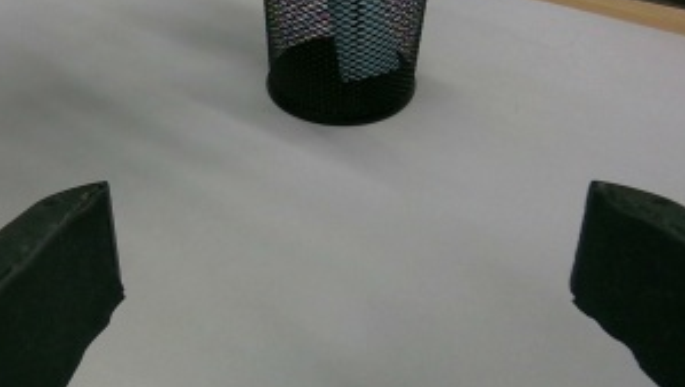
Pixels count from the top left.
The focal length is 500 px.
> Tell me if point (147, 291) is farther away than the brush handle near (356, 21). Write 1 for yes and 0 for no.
0
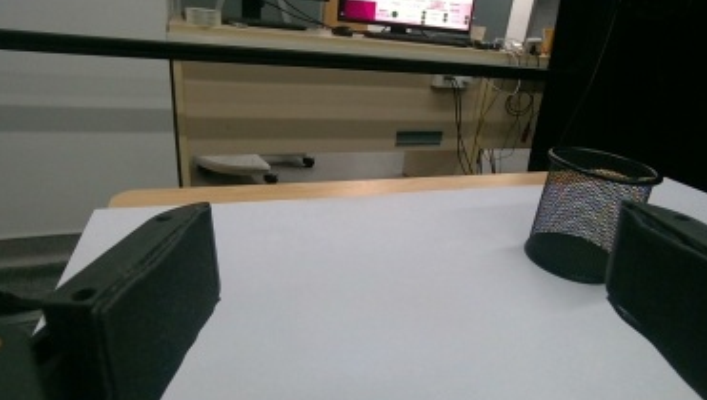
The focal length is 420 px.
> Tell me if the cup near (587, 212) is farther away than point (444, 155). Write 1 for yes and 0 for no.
0
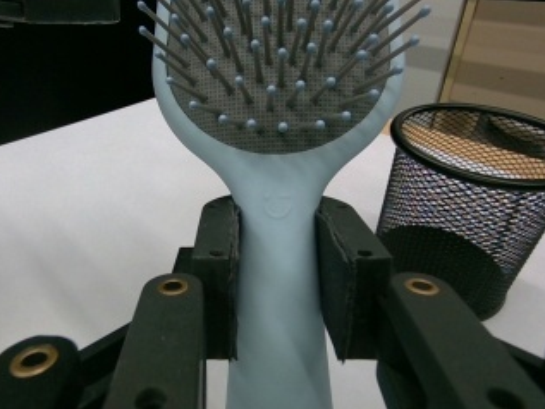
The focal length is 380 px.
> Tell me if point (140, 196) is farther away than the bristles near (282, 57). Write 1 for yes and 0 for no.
1
